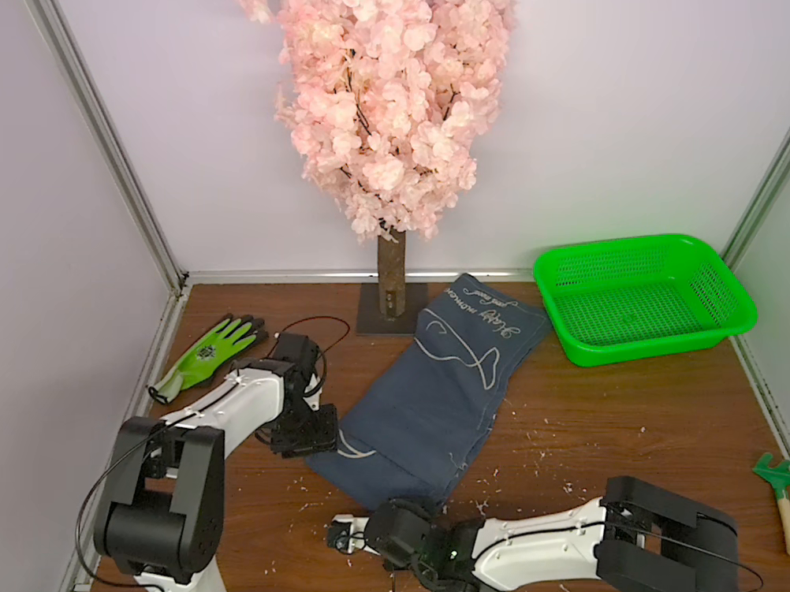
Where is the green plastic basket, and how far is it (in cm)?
(637, 299), 119.0 cm
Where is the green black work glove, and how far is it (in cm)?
(224, 340), 111.5 cm
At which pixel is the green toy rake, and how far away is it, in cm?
(773, 471), 94.0 cm
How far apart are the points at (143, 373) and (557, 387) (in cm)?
81.3
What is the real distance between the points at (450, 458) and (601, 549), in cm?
45.8
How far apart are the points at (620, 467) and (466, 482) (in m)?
0.264
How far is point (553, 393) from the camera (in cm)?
104.4
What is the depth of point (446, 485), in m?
0.917
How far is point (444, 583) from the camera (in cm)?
65.3
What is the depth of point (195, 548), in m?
0.491
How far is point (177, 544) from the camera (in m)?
0.487
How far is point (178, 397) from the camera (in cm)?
103.9
